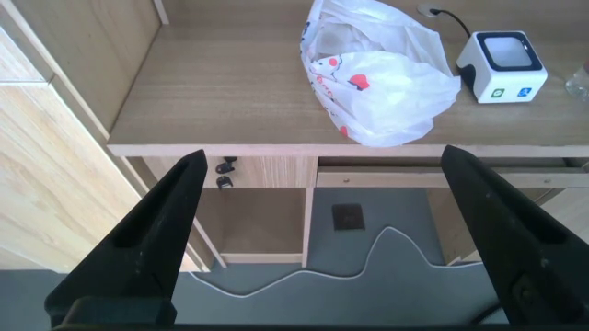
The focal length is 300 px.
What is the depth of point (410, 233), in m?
1.085
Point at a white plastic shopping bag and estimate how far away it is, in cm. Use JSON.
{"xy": [385, 84], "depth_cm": 37.1}
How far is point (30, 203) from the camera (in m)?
0.579
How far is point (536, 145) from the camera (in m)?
0.455
